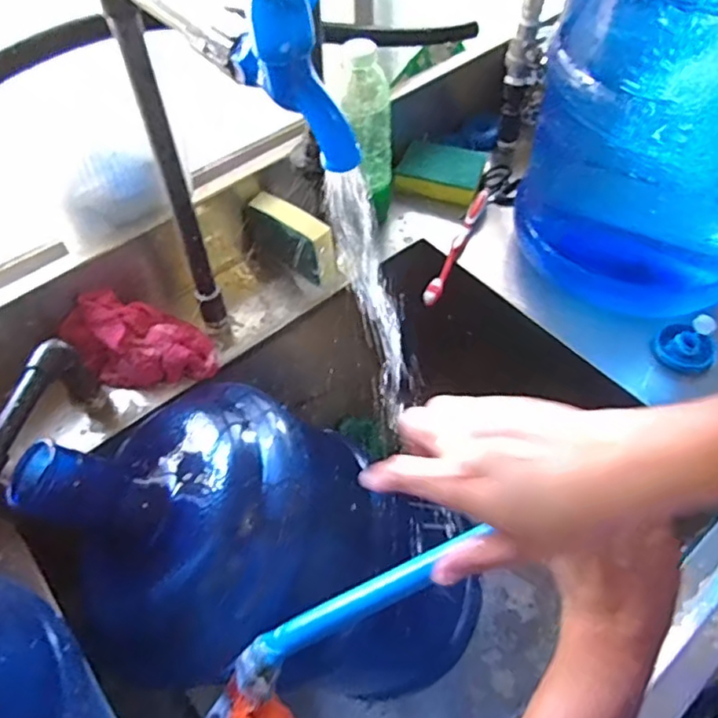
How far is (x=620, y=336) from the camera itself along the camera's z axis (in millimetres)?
640

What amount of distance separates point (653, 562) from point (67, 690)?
0.38m

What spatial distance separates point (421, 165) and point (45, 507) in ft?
1.85

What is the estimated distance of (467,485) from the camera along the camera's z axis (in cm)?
31.2

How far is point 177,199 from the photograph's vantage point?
1.731 ft

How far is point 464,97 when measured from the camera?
90.9 centimetres

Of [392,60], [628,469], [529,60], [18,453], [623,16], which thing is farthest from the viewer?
[392,60]

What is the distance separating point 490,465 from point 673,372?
39.8 centimetres

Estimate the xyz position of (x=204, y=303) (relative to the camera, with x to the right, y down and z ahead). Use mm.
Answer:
(-160, -57, 642)

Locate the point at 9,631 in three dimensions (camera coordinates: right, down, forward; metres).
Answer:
(-0.218, 0.170, 0.386)

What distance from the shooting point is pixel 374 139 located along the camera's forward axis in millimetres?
672

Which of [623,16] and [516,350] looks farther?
[516,350]

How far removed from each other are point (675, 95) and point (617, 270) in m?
0.20

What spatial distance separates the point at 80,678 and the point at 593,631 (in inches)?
13.41

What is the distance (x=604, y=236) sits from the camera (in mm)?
684

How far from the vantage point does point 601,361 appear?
2.055 feet

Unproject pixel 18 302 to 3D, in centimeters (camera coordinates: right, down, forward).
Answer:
(-32.1, -5.4, 58.5)

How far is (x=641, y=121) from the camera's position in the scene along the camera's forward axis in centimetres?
55.0

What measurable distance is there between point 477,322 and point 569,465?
515 mm

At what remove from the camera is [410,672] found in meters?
0.66

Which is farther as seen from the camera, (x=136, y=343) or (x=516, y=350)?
(x=516, y=350)

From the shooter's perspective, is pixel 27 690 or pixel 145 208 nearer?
pixel 27 690

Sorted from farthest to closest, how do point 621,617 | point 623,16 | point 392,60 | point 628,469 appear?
point 392,60
point 623,16
point 621,617
point 628,469
